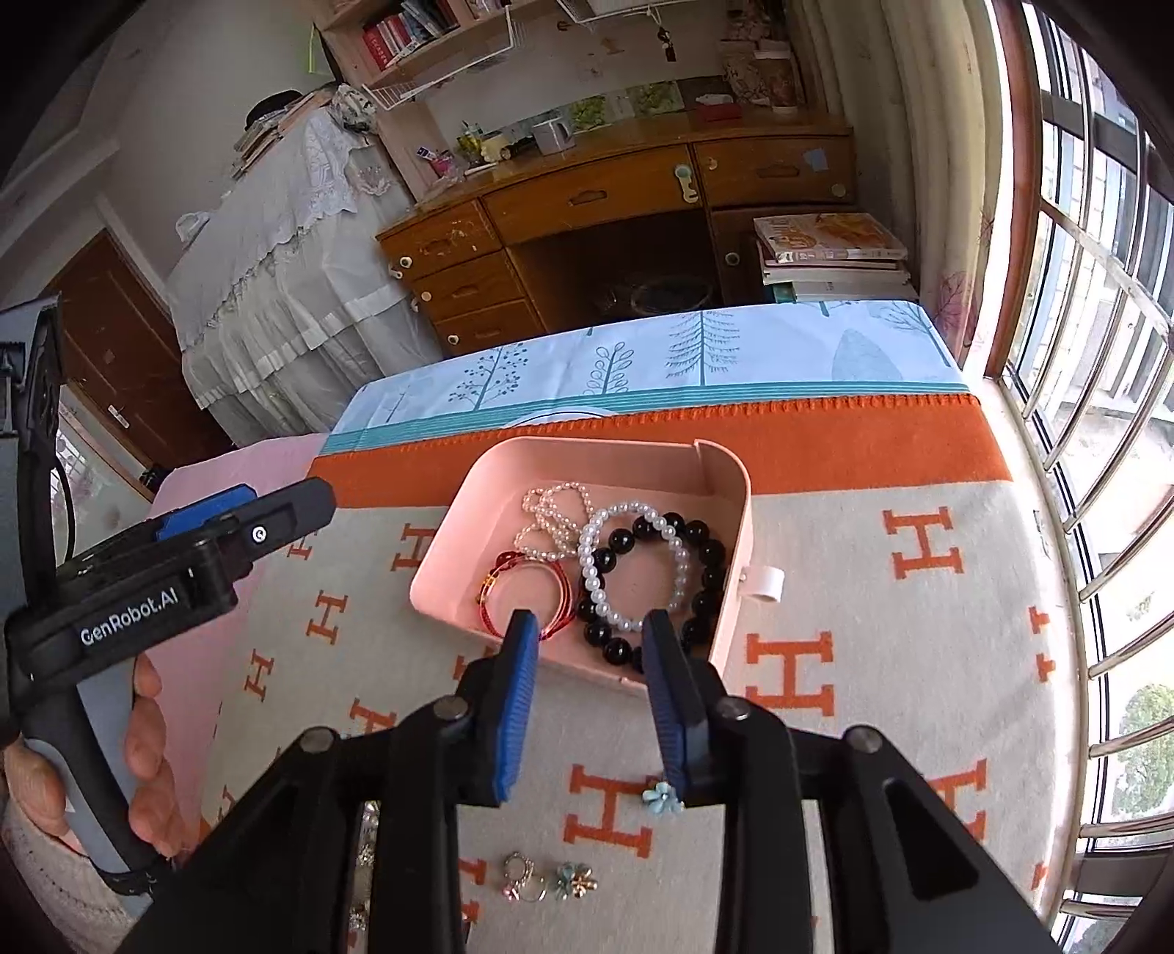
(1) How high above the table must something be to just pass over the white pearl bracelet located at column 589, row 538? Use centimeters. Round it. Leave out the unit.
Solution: 2
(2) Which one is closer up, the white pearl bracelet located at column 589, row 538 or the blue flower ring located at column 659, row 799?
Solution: blue flower ring
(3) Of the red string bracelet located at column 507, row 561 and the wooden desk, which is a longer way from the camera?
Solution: wooden desk
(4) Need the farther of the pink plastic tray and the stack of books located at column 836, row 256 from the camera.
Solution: stack of books
